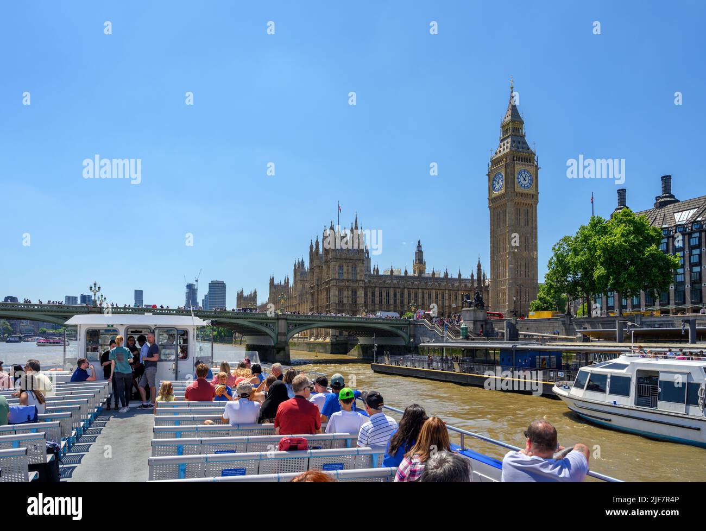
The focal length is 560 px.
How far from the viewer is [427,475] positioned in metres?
3.54

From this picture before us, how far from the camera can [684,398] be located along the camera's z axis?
18.3 meters

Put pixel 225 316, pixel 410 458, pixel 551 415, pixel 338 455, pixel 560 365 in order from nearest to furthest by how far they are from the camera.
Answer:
1. pixel 410 458
2. pixel 338 455
3. pixel 551 415
4. pixel 560 365
5. pixel 225 316

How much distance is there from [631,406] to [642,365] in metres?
1.52

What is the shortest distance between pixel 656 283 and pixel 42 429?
57.9 metres

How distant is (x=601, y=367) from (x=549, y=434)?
758 inches

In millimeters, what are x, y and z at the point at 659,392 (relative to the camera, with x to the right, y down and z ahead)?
(10557, 4367, 19172)

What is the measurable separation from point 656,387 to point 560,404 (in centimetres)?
904

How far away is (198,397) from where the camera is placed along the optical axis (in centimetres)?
1046

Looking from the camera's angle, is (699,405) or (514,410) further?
(514,410)

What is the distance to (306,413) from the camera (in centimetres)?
703

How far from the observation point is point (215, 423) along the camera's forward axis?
8.62 meters

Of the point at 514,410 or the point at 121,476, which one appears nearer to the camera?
the point at 121,476

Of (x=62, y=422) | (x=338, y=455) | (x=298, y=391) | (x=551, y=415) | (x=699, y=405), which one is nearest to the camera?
(x=338, y=455)

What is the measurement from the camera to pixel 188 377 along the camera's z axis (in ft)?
51.6

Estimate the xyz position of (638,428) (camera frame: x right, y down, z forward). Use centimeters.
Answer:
(1001, 572, 1953)

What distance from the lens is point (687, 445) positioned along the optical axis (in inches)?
711

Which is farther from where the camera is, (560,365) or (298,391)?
(560,365)

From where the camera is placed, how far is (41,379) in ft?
34.5

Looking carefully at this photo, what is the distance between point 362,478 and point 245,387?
3.99 meters
